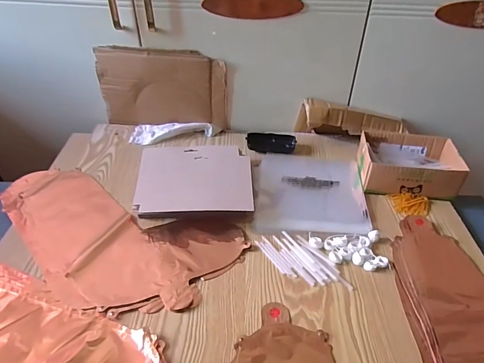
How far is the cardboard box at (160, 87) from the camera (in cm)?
79.3
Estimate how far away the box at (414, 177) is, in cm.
71.5
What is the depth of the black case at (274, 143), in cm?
79.3
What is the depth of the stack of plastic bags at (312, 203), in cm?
69.6
